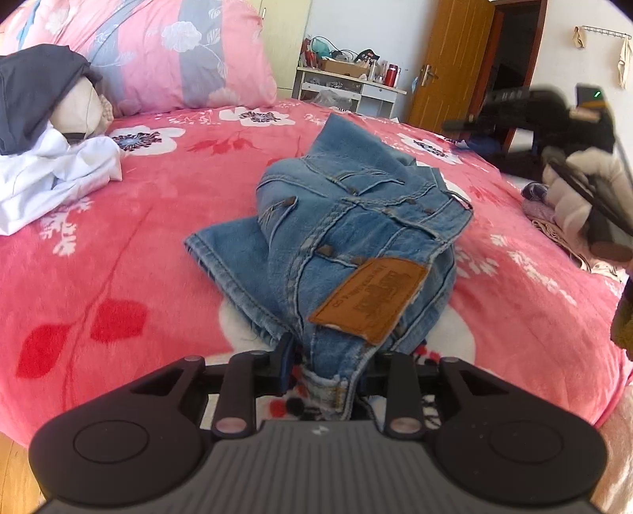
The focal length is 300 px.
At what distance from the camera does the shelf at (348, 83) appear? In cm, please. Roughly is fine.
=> about 194 cm
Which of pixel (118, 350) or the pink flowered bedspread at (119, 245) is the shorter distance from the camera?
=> pixel (118, 350)
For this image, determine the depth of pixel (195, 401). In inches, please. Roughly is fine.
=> about 3 in
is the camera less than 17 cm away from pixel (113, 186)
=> no
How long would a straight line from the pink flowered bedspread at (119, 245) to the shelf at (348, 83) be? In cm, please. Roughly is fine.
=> about 227 cm
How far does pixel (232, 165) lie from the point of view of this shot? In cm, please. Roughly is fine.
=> about 44 cm
